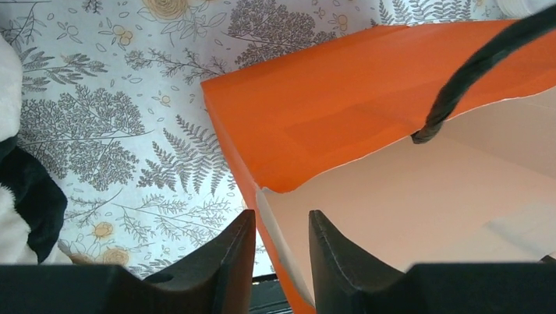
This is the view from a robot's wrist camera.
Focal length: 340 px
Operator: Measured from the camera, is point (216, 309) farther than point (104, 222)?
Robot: No.
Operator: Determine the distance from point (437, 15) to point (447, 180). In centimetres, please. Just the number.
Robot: 22.7
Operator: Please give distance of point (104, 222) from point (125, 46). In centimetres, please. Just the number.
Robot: 18.7
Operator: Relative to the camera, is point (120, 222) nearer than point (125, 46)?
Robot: No.
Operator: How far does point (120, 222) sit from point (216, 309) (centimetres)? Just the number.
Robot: 34.8
